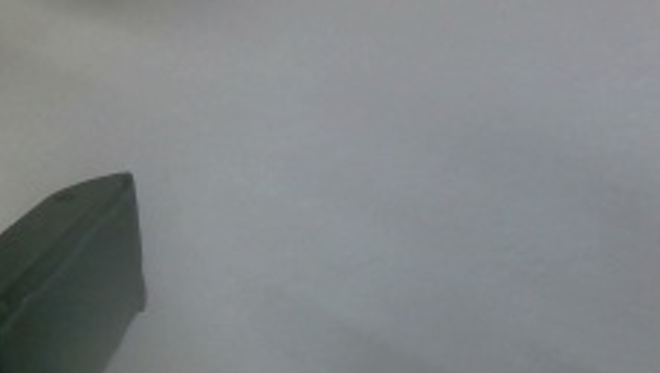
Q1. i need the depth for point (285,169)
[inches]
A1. Approx. 6.5 inches

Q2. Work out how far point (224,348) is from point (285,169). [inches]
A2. Approx. 1.9 inches

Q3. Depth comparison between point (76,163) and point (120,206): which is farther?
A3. Point (76,163)

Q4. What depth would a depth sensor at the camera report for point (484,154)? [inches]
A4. Approx. 6.3 inches

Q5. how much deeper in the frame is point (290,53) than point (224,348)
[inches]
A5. Approx. 2.1 inches

